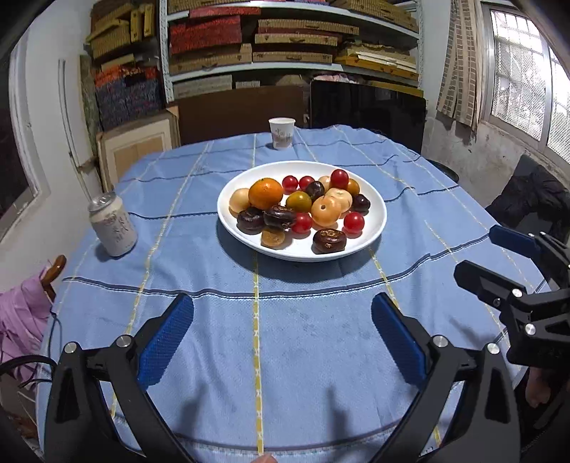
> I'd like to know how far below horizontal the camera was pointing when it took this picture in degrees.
40°
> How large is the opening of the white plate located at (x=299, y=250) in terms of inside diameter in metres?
0.246m
